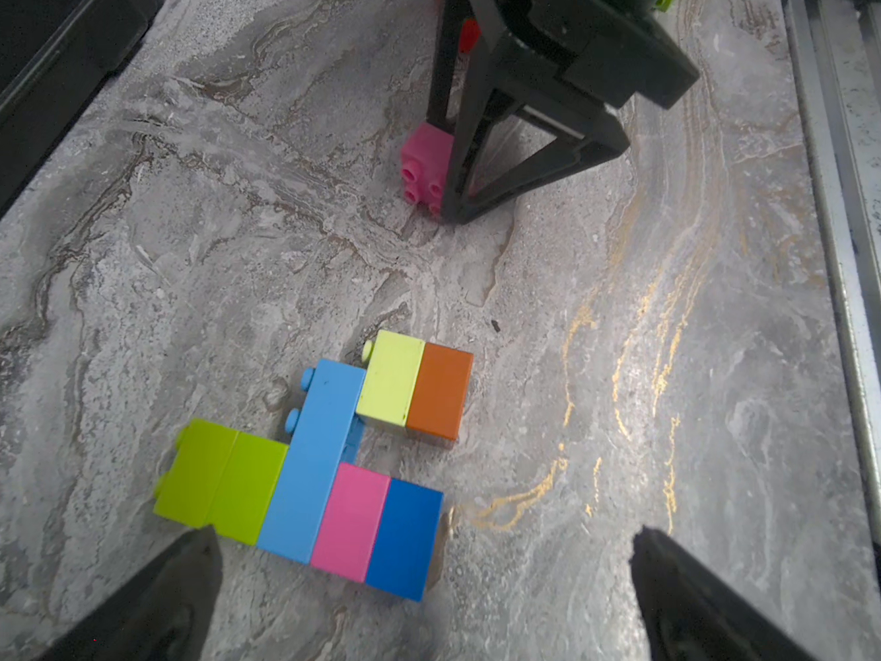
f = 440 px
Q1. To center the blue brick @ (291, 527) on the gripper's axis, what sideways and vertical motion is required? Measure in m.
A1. You'd move 0.045 m to the left and 0.041 m down.

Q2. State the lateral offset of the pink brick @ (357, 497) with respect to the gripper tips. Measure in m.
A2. Something like 0.023 m to the left.

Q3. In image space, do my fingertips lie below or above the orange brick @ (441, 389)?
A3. In the image, the fingertips are below the orange brick @ (441, 389).

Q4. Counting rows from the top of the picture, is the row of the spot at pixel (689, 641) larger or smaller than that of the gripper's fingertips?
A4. The row number is larger for the spot at pixel (689, 641).

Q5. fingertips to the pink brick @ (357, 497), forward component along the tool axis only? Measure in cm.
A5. 4.6 cm more.

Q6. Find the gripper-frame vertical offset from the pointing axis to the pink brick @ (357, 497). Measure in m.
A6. In gripper coordinates, the vertical correction needed to align with the pink brick @ (357, 497) is 0.036 m down.

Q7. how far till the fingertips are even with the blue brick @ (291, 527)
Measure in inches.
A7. The blue brick @ (291, 527) is 1.6 in ahead.

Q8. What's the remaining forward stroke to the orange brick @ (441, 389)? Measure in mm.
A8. Around 72 mm to go.

